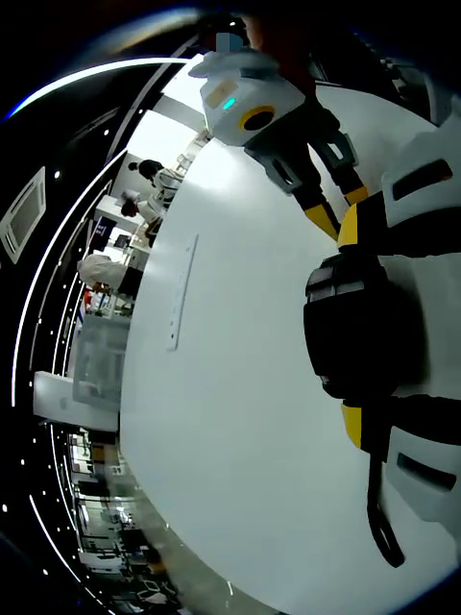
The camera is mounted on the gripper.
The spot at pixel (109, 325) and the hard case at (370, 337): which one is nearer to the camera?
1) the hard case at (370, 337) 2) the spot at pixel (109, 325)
1) the hard case at (370, 337)
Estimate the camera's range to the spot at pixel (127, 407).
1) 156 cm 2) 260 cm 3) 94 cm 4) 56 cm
4) 56 cm
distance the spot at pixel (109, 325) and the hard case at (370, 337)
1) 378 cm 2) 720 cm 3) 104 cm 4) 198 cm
3) 104 cm
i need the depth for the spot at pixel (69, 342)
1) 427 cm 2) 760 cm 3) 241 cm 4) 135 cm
1) 427 cm
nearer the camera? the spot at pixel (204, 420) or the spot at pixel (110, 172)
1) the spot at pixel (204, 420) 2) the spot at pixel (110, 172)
1) the spot at pixel (204, 420)
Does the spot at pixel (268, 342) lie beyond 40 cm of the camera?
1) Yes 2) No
2) No
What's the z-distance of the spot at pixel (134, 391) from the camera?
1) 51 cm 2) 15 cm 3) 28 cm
1) 51 cm
